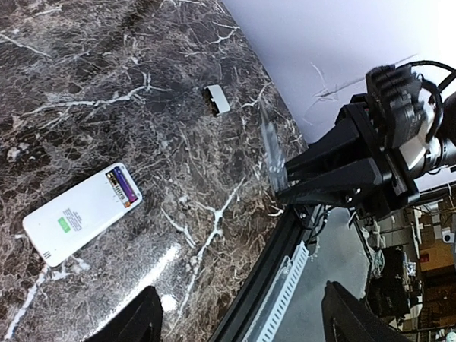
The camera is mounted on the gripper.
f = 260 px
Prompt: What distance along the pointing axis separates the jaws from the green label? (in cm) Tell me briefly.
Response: Approximately 10.2 cm.

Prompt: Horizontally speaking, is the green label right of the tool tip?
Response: Nope.

